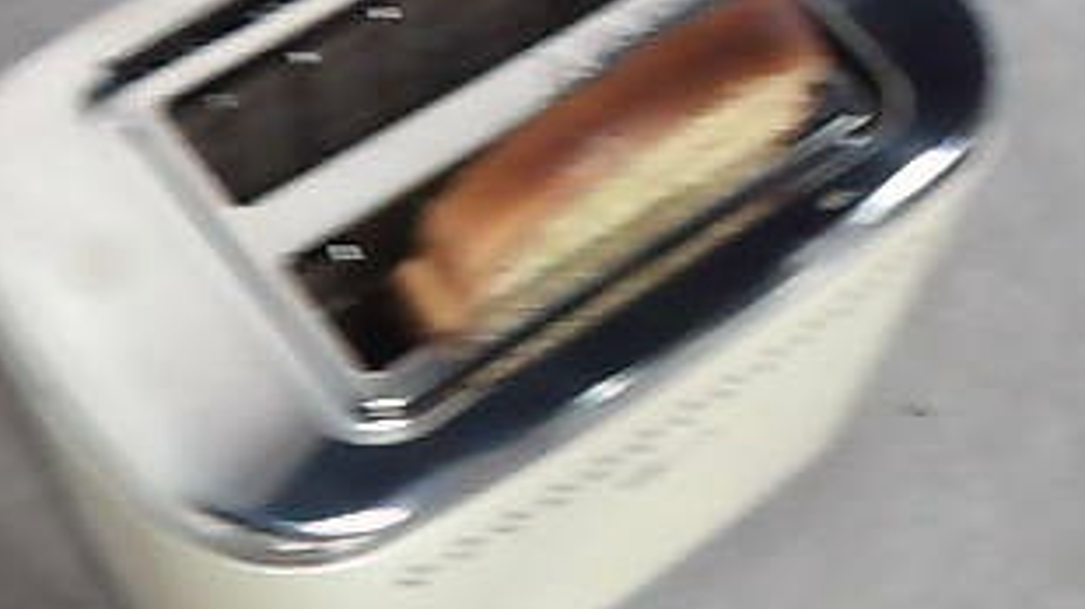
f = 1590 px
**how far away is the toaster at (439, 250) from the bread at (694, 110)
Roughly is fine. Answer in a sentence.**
The segment joining the bread at (694, 110) and the toaster at (439, 250) has a length of 6 centimeters.

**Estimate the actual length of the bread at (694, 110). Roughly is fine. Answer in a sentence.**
The span of the bread at (694, 110) along its longest direction is 11 centimeters.

